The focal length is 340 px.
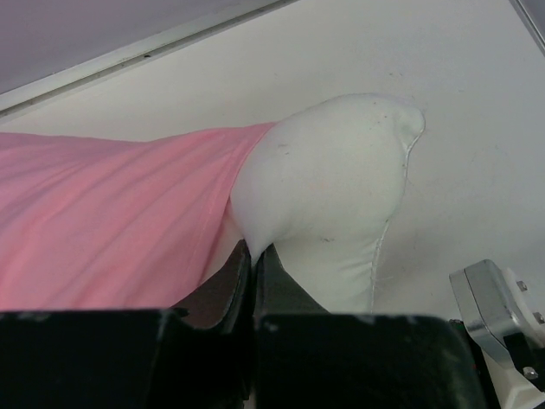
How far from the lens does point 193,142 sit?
1.267ft

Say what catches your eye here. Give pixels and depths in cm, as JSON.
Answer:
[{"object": "white pillow", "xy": [330, 177], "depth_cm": 15.2}, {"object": "pillowcase", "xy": [109, 220], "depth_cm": 34.6}]

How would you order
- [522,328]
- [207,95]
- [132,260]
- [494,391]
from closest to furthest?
[522,328], [494,391], [132,260], [207,95]

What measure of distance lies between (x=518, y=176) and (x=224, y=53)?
0.490 metres

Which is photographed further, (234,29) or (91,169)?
(234,29)

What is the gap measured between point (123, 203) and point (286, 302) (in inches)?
12.38

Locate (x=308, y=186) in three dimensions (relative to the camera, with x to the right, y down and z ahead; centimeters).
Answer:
(1.6, -0.8, 14.8)

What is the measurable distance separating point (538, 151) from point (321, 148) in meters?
0.567

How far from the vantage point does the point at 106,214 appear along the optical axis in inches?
13.68

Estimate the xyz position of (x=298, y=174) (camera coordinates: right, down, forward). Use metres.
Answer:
(0.011, -0.013, 0.148)

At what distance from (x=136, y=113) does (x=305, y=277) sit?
15.35 inches

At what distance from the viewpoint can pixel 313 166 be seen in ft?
0.494

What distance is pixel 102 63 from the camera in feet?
1.505

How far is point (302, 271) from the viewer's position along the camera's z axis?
15.4cm

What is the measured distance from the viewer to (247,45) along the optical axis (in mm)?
494

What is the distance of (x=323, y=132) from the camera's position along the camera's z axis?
0.515 ft

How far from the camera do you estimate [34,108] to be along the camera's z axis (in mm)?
435
